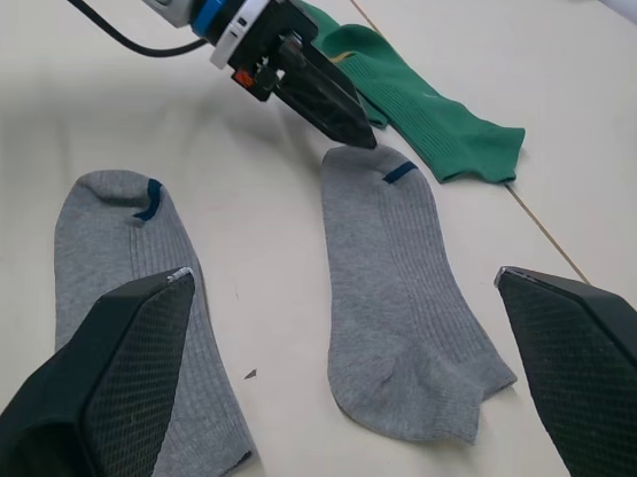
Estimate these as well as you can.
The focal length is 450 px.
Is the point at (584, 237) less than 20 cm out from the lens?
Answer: no
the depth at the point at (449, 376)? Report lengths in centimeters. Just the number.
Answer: 22.7
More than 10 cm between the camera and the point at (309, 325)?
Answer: yes
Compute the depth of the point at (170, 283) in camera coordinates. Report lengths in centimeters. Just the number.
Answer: 8.8
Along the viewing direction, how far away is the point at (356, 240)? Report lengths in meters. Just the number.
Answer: 0.282
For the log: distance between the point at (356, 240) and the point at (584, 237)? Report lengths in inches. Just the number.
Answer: 6.8
